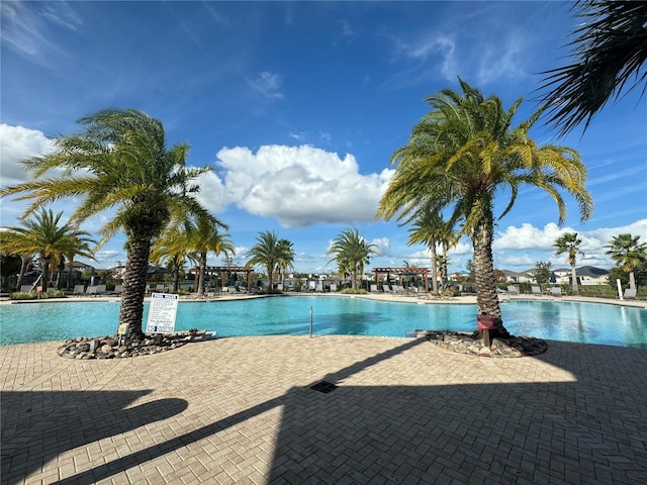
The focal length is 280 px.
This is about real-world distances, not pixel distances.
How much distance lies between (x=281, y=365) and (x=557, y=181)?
10097 mm

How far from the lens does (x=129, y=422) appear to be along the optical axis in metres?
3.95

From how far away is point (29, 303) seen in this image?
20844 millimetres

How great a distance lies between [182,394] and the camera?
493 cm

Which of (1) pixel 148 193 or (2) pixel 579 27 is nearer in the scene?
(2) pixel 579 27

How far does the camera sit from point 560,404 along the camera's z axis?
4570mm

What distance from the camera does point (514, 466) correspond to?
308cm

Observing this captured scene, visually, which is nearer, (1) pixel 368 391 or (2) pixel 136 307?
(1) pixel 368 391

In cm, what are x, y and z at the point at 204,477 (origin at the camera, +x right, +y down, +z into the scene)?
(-122, 241, 287)

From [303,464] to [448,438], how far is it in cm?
190

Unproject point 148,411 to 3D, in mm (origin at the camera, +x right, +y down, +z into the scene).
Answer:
(-2678, 2586, 4277)

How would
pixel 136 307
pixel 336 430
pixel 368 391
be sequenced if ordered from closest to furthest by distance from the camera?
pixel 336 430
pixel 368 391
pixel 136 307

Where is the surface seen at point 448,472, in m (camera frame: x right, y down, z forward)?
(1.33, 2.44, 2.97)

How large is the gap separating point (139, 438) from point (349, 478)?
2.73 metres

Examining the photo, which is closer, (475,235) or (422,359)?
(422,359)

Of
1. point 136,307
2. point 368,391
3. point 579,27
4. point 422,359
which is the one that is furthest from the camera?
point 136,307

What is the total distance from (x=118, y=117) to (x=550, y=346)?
47.7 feet

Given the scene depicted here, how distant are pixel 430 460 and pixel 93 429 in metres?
4.36

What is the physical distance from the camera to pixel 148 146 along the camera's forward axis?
8438mm

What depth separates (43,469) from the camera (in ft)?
9.86

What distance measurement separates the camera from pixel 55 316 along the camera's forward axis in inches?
636

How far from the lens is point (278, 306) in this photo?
2319 cm

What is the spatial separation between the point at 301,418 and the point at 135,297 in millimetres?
6884
